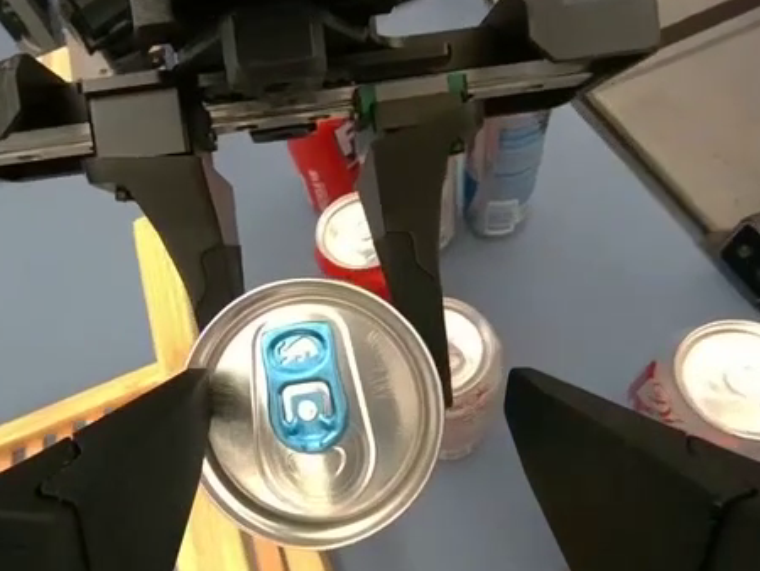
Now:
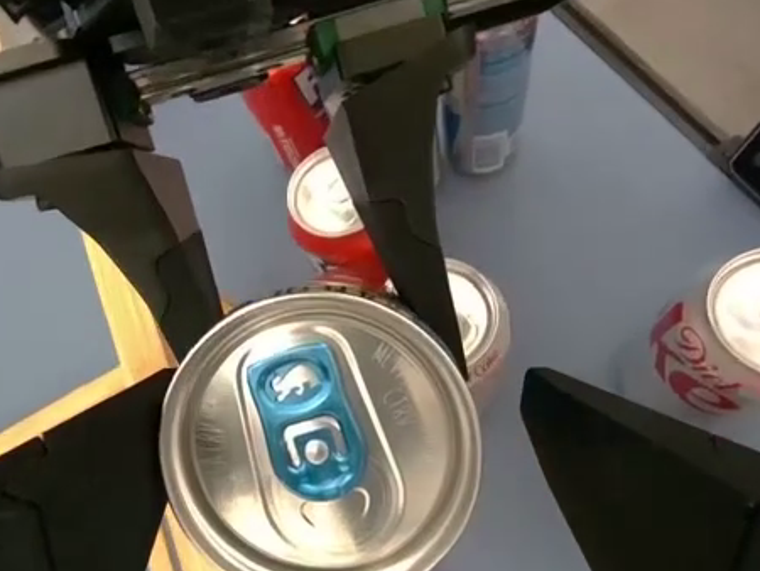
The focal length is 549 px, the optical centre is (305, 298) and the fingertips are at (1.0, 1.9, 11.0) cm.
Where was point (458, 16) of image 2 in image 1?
[479, 97]
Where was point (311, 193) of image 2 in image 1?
[338, 230]
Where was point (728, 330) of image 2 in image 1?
[693, 389]
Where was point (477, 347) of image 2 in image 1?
[469, 379]
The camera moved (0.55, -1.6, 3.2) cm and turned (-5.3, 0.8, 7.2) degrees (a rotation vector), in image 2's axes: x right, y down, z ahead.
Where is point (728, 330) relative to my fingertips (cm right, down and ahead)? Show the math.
In image 1: (693, 389)
Lens distortion: small
Corrected for the turn = (693, 389) rotated by (5.3, -0.8, -7.2) degrees = (684, 289)
Shift in x = 684 − 728 = -44 px
Pixels from centre = 684 − 305 = 379 px
Depth = (focal length × move right − pixels from centre × move ahead) ÷ shift = (549 × 0.55 − 379 × 3.2) ÷ (-44) = (301.95 − 1212.8) ÷ (-44) = -910.85 ÷ (-44) = 20.7 cm
Right of the camera ≈ 16.2 cm
Down from the camera ≈ 1.2 cm
Offset = (right, down, depth) − fingertips = (16.2, 1.2, 20.7) − (1.0, 1.9, 11.0) = (15.2, -0.7, 9.7) cm
Between the fingers? no
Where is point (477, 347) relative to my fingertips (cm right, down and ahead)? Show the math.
In image 1: (469, 379)
Lens distortion: small
Corrected for the turn = (469, 379) rotated by (5.3, -0.8, -7.2) degrees = (465, 307)
Shift in y = 307 − 347 = -40 px
Pixels from centre = 307 − 298 = 9 px
Depth = (focal length × move down − pixels from centre × move ahead) ÷ shift = (549 × (-1.6) − 9 × 3.2) ÷ (-40) = (-878.4 − 28.8) ÷ (-40) = -907.2 ÷ (-40) = 22.7 cm
Right of the camera = (x − centre x) × depth ÷ focal length = (477 − 305) × 22.7 ÷ 549 = 7.1 cm
Down from the camera = (y − centre y) × depth ÷ focal length = (347 − 298) × 22.7 ÷ 549 = 2.0 cm
Offset = (right, down, depth) − fingertips = (7.1, 2.0, 22.7) − (1.0, 1.9, 11.0) = (6.1, 0.1, 11.7) cm
Between the fingers? no
